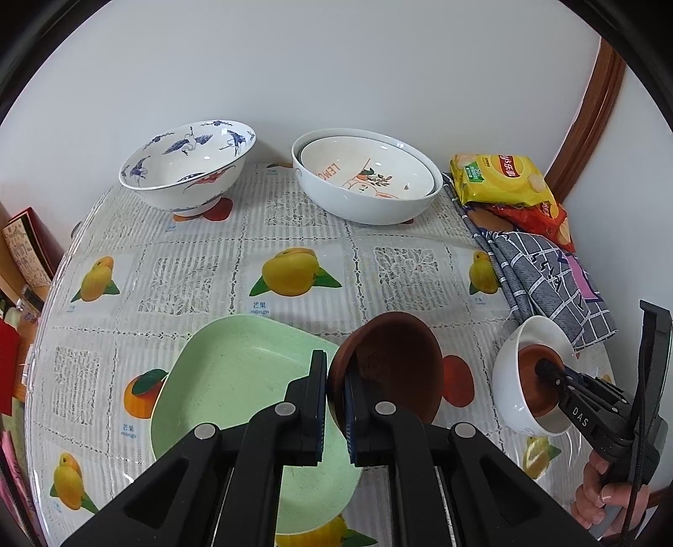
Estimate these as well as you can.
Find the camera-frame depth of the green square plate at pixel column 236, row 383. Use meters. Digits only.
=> 0.177
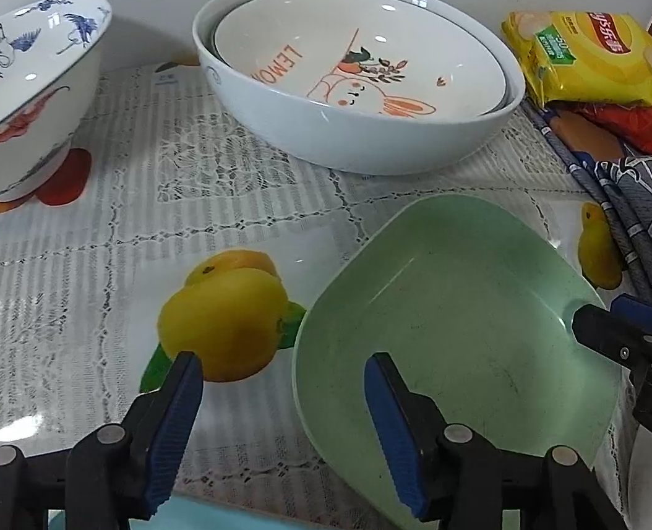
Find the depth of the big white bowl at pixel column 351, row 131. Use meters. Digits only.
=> 0.150
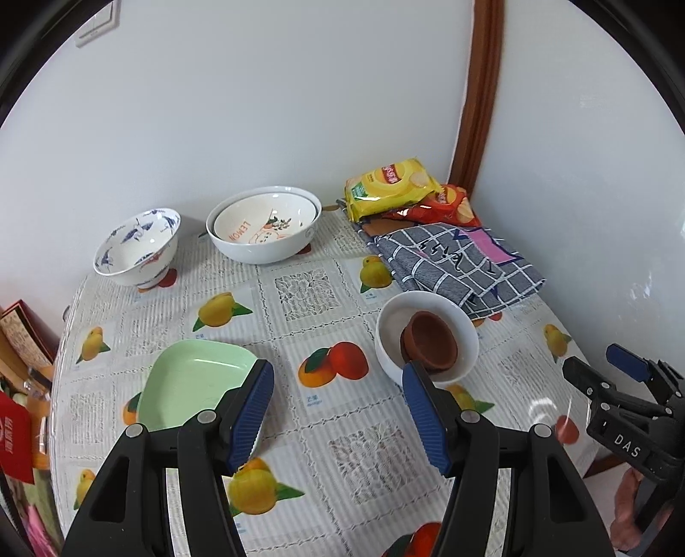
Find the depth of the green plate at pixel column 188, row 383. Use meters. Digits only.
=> 0.256
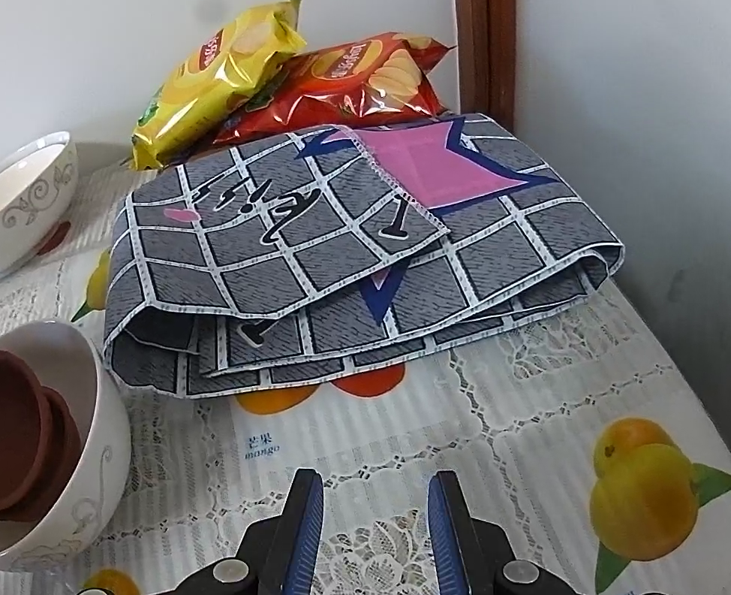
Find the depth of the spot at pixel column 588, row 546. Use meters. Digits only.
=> 0.145
